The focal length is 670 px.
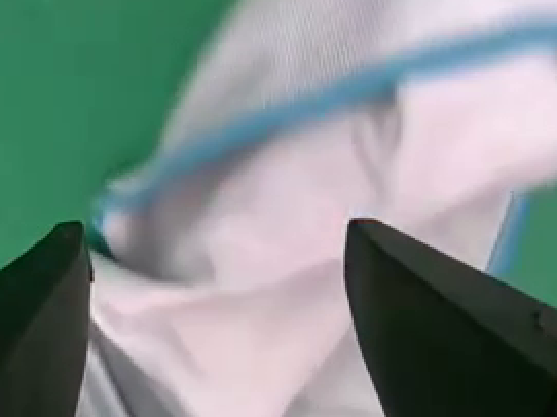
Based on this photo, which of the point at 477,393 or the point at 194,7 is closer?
the point at 477,393

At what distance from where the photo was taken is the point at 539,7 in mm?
209

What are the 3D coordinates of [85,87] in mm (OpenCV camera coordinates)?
(-67, -42, 222)

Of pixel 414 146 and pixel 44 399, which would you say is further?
pixel 414 146

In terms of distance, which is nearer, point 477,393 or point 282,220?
point 477,393

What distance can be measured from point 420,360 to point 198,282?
0.15 meters

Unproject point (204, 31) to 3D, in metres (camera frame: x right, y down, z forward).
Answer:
(-0.025, -0.059, 0.218)

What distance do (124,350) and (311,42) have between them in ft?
0.40

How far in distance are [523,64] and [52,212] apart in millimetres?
163

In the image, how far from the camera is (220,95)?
21.6cm

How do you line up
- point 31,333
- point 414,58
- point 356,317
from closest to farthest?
point 31,333 < point 356,317 < point 414,58

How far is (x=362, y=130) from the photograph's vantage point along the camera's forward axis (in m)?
0.21

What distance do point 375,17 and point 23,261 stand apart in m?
0.15

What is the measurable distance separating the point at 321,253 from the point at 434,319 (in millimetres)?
144

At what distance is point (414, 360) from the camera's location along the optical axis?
90 millimetres

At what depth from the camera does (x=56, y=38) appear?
216mm

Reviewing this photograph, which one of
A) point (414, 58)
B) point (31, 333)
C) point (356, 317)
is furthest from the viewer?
point (414, 58)

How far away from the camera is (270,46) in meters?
0.21

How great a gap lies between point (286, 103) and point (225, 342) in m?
0.09

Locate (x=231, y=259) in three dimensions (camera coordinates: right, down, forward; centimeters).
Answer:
(-1.7, 1.7, 22.5)

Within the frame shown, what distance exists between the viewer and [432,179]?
22.3cm

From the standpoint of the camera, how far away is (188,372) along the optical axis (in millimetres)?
238

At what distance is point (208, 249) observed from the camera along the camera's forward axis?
0.23 metres
